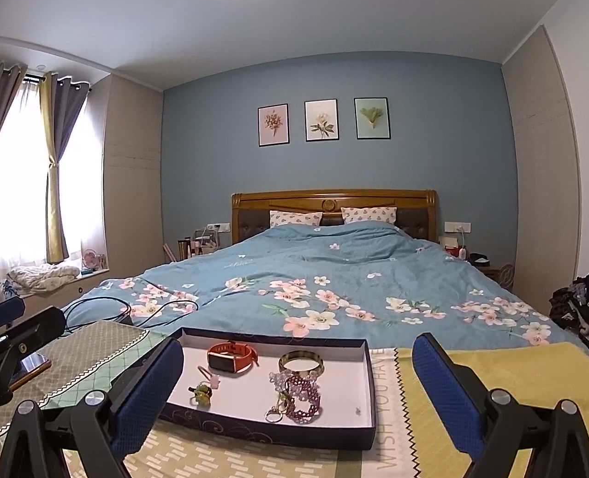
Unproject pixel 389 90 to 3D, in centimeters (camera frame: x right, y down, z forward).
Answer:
(83.5, -133.8, 218.0)

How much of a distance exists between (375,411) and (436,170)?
236.7cm

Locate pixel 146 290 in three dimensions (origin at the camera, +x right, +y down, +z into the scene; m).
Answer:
(-0.610, 0.203, 1.040)

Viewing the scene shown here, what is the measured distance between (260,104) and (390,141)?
124.9cm

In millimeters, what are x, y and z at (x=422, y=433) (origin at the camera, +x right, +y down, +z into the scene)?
(128, 190, 211)

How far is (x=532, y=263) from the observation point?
1701mm

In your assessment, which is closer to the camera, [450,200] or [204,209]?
[450,200]

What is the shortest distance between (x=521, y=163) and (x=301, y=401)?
2673mm

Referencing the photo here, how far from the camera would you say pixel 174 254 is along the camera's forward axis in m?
2.89

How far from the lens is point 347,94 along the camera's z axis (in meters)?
2.28

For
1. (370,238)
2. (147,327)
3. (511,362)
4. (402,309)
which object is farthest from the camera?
(370,238)

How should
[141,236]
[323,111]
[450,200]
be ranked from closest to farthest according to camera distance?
[450,200]
[323,111]
[141,236]

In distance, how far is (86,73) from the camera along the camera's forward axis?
1787mm

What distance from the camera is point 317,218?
7.439 feet

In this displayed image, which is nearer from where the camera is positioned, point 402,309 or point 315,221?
point 402,309

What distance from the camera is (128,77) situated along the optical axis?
2.17 metres

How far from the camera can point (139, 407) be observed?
6.7 cm

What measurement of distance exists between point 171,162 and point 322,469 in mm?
3128

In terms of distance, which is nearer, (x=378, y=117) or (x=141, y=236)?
(x=378, y=117)

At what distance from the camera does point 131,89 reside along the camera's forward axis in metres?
2.26

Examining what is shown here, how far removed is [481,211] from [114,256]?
3.31 m

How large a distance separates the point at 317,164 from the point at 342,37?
120.2 cm

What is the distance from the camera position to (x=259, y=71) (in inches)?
96.72
